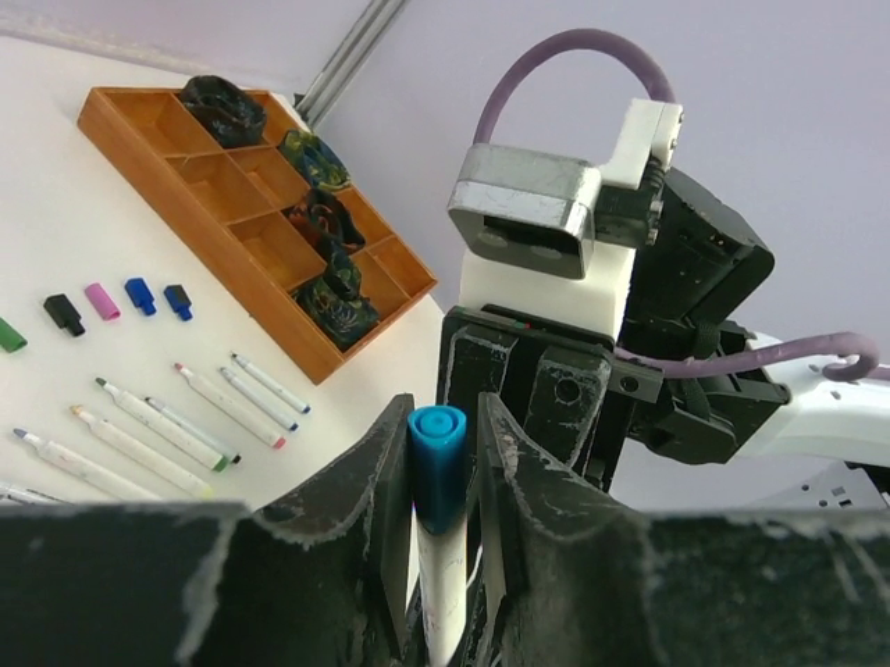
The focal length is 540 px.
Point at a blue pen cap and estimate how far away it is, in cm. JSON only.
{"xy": [437, 427], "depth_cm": 11.7}
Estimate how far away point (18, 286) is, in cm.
39.5
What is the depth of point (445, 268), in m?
0.867
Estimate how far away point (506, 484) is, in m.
0.084
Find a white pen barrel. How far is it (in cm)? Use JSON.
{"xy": [442, 552], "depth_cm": 13.0}
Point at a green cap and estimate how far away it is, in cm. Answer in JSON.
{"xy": [14, 341], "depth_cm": 36.5}
